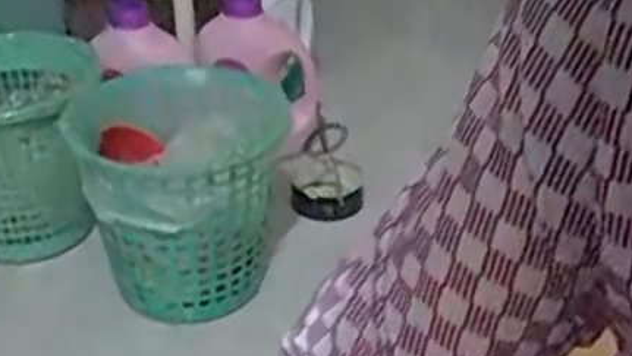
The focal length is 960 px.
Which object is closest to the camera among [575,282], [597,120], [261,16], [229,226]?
[597,120]

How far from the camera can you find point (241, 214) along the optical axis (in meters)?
1.041

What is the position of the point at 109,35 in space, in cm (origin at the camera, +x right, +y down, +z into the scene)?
(-27.8, -19.2, 128.3)

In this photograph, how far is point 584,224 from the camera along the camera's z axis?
302 mm

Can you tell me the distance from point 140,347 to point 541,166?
2.824 ft

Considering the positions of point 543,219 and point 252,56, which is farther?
point 252,56

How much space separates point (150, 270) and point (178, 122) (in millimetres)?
177

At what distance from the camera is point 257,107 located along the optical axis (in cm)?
114.4

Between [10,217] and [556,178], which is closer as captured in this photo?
[556,178]

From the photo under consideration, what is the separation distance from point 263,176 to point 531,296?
28.91 inches

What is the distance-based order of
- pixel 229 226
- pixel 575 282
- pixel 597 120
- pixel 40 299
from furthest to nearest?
1. pixel 40 299
2. pixel 229 226
3. pixel 575 282
4. pixel 597 120

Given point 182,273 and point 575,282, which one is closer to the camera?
point 575,282

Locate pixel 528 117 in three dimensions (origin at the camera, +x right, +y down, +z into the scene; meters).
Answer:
(0.065, -0.018, 0.296)

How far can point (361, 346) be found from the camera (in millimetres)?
351

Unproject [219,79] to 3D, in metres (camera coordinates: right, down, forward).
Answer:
(-0.118, -0.119, 1.164)

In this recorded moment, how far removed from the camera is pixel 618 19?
0.826 ft

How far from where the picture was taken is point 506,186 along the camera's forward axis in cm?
30.4

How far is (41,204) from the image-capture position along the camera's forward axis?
46.09 inches

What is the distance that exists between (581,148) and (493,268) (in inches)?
1.94

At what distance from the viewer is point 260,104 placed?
3.772 feet

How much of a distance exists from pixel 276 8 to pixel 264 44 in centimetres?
5.3

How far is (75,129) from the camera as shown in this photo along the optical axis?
103.8 centimetres

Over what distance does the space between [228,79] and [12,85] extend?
0.282 meters
